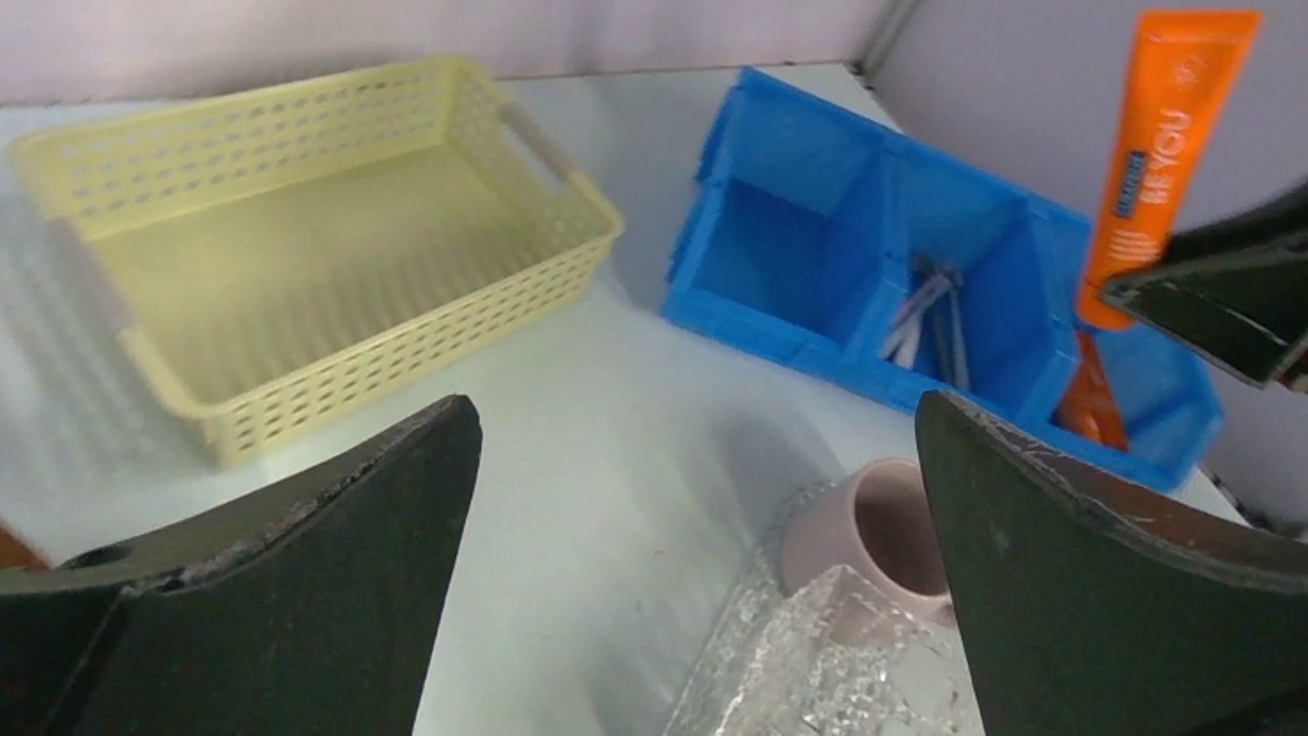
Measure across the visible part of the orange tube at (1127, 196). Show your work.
Real size ≈ 14.7 cm
Edges: (1079, 315), (1203, 12)
Size in the image = sqrt((1203 - 1079)^2 + (315 - 12)^2) = 327 px
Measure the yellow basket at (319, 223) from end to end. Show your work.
Real size ≈ 29.7 cm
Edges: (108, 312), (523, 112)
Size in the image = sqrt((523 - 108)^2 + (312 - 112)^2) = 461 px
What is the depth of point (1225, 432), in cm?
78.9
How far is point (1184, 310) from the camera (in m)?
0.354
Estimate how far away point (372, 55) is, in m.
0.652
